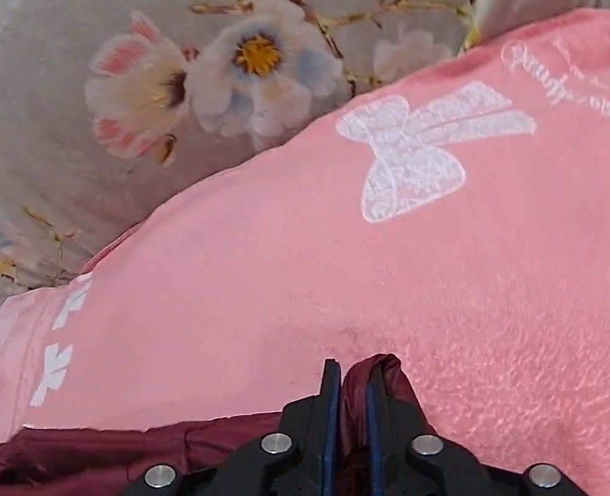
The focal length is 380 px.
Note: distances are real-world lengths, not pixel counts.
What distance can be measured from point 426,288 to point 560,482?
8.16 inches

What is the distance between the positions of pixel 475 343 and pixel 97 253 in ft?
2.240

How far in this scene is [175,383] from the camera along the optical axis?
32.5 cm

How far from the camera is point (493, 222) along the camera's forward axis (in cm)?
26.7

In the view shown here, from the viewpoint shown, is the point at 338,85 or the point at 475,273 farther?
the point at 338,85

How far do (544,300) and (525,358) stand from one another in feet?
0.142

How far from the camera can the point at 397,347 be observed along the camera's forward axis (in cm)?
23.1

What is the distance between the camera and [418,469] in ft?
0.225

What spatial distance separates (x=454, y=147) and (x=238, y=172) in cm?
32.3

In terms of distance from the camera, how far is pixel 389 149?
0.425 meters

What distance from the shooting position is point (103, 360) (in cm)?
42.3

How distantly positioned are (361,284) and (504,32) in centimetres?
47.1

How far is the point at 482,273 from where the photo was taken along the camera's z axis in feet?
0.784

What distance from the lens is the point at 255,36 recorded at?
0.459 metres

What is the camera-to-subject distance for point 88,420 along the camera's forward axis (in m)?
0.354

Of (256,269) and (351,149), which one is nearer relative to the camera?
(256,269)

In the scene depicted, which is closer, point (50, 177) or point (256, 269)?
point (256, 269)

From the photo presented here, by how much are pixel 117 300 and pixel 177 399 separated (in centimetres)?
25.7

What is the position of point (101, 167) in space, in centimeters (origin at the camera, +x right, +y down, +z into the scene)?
(-32.4, -12.8, 53.2)

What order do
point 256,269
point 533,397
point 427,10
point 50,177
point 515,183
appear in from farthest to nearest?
1. point 50,177
2. point 427,10
3. point 256,269
4. point 515,183
5. point 533,397

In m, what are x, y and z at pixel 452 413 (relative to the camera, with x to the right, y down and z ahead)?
(0.077, 0.089, 0.179)

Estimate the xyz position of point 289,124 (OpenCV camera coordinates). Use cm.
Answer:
(-2.7, -19.1, 57.2)

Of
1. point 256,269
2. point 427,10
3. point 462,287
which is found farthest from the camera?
point 427,10
